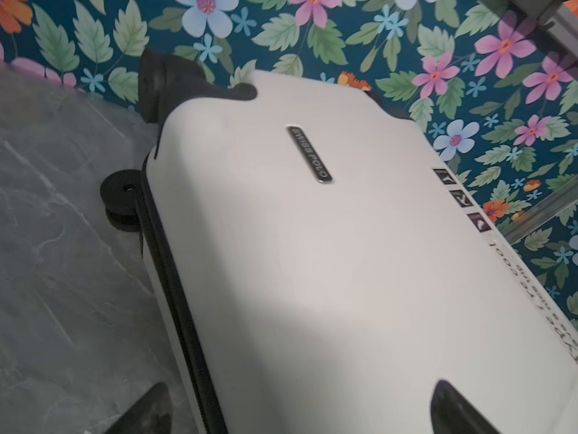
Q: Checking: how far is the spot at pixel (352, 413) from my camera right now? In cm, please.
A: About 13.6 centimetres.
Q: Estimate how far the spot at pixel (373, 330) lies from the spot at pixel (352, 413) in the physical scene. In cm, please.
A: About 4.1 centimetres.
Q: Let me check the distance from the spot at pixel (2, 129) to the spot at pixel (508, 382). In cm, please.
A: About 56.1 centimetres.
